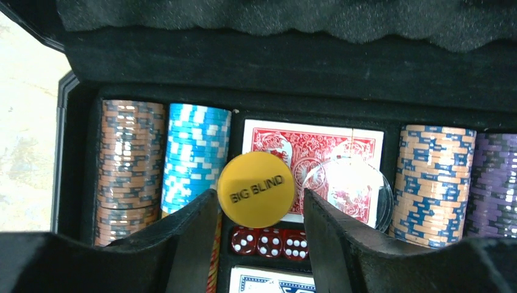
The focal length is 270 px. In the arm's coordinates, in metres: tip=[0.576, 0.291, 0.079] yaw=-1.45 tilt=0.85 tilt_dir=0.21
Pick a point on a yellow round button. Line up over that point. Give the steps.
Yellow round button: at (256, 190)
Going straight down, the gripper lands at: (260, 197)
Offset right in the picture: about -0.001 m
Offset up in the picture: about 0.004 m
Picture right, in the arm's axes = (cos(yaw), sin(yaw)) = (cos(-1.45), sin(-1.45)) = (0.121, -0.993)
Picture up, in the arm's axes = (-sin(yaw), cos(yaw)) = (0.993, 0.121)
Move = offset right * picture right + offset up * picture up = -0.001 * (0.121, -0.993) + 0.004 * (0.993, 0.121) = (0.004, 0.001) m
Goal = tip + move = (0.576, 0.291) + (0.004, 0.001) = (0.580, 0.292) m
Distance to move = sqrt(0.004^2 + 0.001^2) = 0.004 m
Lined up before the move (within 0.02 m)? 0.004 < 0.02, so yes
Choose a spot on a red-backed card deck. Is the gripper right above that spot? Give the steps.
Red-backed card deck: at (286, 143)
Going straight down, the gripper lands at: (260, 197)
Offset right in the picture: about 0.015 m
Offset up in the picture: about 0.031 m
Picture right, in the arm's axes = (cos(yaw), sin(yaw)) = (cos(-1.45), sin(-1.45)) = (0.121, -0.993)
Picture up, in the arm's axes = (-sin(yaw), cos(yaw)) = (0.993, 0.121)
Move = offset right * picture right + offset up * picture up = 0.015 * (0.121, -0.993) + 0.031 * (0.993, 0.121) = (0.033, -0.011) m
Goal = tip + move = (0.576, 0.291) + (0.033, -0.011) = (0.609, 0.280) m
Distance to move = sqrt(0.033^2 + (-0.011)^2) = 0.035 m
Lined up (within 0.02 m)? 0.035 >= 0.02, so no
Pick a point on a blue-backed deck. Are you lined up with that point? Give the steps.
Blue-backed deck: at (269, 281)
Going straight down, the gripper lands at: (260, 197)
Offset right in the picture: about 0.004 m
Offset up in the picture: about -0.061 m
Picture right, in the arm's axes = (cos(yaw), sin(yaw)) = (cos(-1.45), sin(-1.45)) = (0.121, -0.993)
Picture up, in the arm's axes = (-sin(yaw), cos(yaw)) = (0.993, 0.121)
Move = offset right * picture right + offset up * picture up = 0.004 * (0.121, -0.993) + (-0.061) * (0.993, 0.121) = (-0.060, -0.011) m
Goal = tip + move = (0.576, 0.291) + (-0.060, -0.011) = (0.516, 0.280) m
Distance to move = sqrt((-0.060)^2 + (-0.011)^2) = 0.061 m
Lined up (within 0.02 m)? 0.061 >= 0.02, so no
